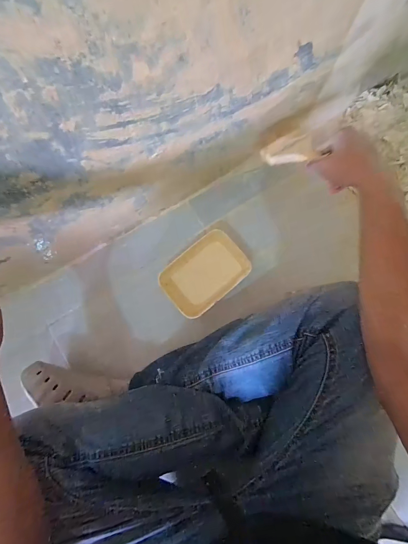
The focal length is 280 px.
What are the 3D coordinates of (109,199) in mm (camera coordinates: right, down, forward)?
(-164, -126, 481)

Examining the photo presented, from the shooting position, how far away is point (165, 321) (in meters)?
0.61

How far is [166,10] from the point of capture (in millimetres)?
261

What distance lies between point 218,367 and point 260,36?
469 millimetres

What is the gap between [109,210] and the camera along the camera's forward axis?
0.52 m

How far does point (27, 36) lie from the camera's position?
0.22 metres

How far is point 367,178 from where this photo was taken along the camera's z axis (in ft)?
1.14

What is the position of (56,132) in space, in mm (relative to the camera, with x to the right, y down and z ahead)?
(-167, -158, 313)

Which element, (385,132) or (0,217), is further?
(385,132)

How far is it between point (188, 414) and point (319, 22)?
60.8 centimetres

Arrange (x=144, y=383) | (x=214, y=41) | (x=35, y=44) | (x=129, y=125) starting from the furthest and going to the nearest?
(x=144, y=383), (x=129, y=125), (x=214, y=41), (x=35, y=44)

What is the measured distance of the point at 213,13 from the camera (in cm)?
28.7

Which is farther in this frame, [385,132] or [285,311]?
[385,132]

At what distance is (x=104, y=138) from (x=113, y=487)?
1.561 feet

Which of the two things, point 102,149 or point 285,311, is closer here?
point 102,149

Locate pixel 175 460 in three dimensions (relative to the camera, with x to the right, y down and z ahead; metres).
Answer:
(-0.045, 0.292, 0.428)

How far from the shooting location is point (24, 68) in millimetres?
242

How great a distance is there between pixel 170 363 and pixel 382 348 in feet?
1.13

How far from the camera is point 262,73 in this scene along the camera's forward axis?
40.7 cm

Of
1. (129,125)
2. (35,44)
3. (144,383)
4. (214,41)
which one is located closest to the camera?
(35,44)

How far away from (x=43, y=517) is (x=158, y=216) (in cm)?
52.5

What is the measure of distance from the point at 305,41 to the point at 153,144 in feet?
0.85

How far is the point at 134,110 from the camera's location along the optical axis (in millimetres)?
345
